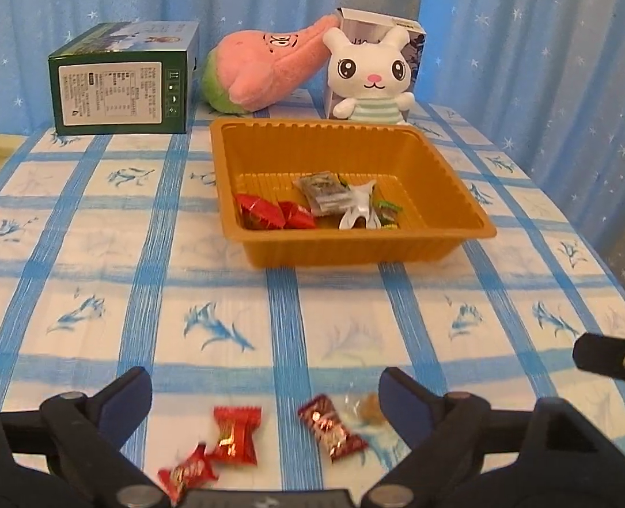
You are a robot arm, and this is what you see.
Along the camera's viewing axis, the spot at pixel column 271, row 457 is 10 in out.
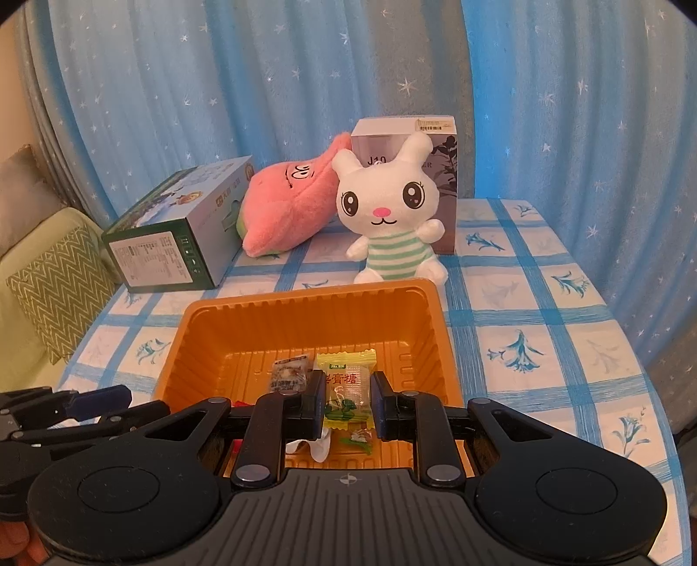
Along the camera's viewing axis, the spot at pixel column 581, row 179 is 19 in out.
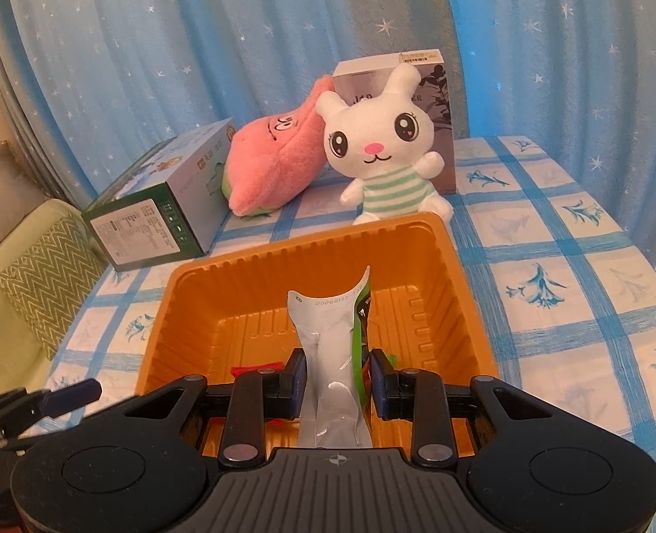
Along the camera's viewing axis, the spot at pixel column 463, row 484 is 2 in out.
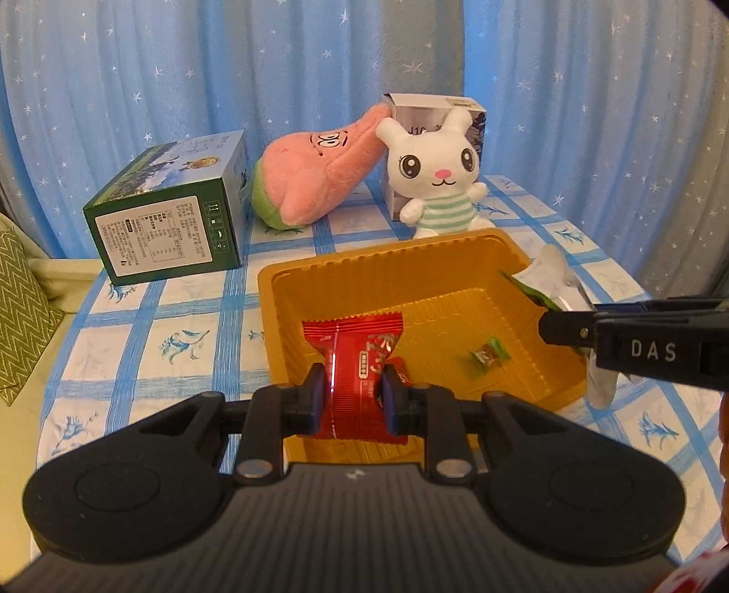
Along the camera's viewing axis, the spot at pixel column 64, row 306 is 32 in out.
